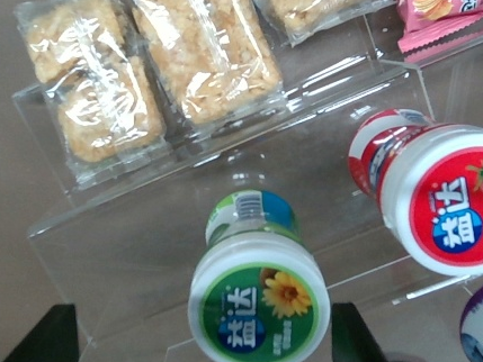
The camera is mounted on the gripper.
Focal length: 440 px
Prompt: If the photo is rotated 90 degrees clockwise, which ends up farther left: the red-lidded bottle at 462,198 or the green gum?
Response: the green gum

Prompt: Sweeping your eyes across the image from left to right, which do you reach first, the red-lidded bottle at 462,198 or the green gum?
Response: the green gum

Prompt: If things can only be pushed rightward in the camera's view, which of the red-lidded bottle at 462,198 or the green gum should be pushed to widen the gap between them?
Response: the red-lidded bottle

